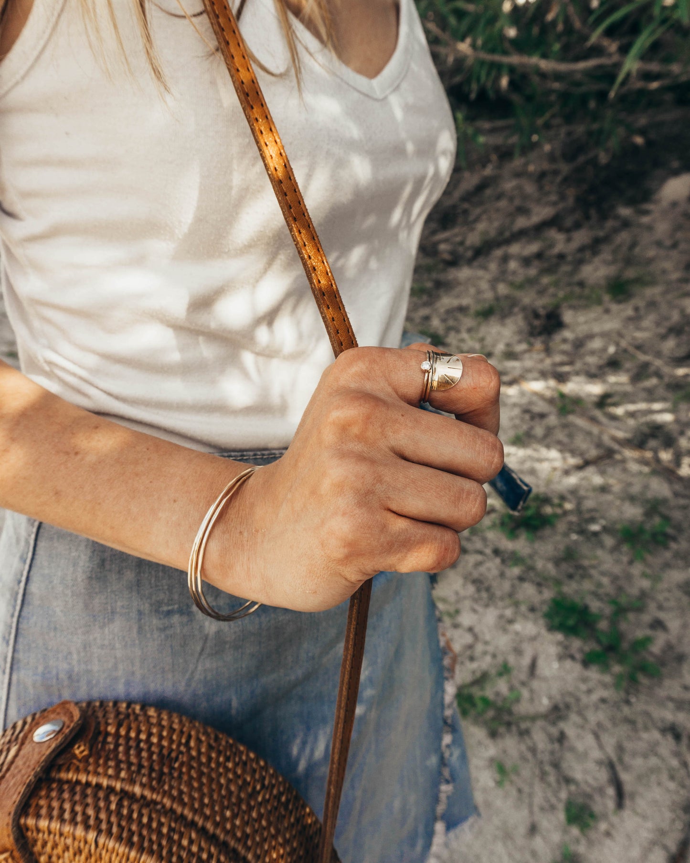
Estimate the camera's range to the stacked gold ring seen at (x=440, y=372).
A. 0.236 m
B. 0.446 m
A
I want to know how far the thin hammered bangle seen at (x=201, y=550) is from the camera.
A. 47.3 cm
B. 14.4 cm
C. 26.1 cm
C
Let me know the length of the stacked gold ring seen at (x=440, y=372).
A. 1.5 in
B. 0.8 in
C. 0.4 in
B
